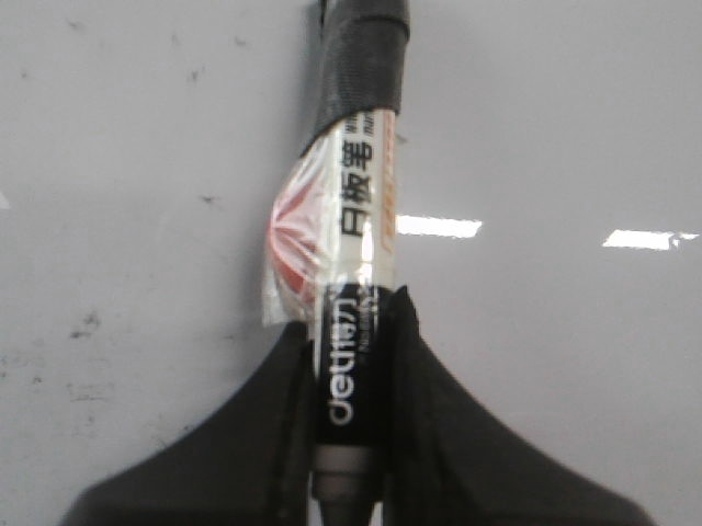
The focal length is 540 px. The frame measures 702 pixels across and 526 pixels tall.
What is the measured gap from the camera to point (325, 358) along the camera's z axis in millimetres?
106

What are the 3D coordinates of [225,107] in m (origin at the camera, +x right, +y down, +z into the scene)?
(-0.033, -0.034, 0.141)

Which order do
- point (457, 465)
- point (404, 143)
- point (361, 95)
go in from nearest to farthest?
point (457, 465)
point (361, 95)
point (404, 143)

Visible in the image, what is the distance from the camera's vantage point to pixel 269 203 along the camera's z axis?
0.14 metres

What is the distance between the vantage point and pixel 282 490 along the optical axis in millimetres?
64

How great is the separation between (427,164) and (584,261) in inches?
2.15

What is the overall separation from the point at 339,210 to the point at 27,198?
3.12 inches

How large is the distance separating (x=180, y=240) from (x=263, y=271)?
0.087 feet

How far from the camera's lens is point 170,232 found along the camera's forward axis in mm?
138

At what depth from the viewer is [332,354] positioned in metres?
0.10

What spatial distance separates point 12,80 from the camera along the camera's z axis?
133 millimetres

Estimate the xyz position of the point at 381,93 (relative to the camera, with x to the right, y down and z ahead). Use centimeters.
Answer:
(0.7, -3.3, 12.1)

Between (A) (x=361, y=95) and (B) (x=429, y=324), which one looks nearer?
(A) (x=361, y=95)

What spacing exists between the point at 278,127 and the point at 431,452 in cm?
9.6

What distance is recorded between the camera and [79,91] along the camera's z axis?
0.444 feet

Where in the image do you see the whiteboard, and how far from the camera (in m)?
[572, 132], 0.158 m

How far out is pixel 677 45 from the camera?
0.16m

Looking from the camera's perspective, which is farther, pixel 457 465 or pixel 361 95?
pixel 361 95
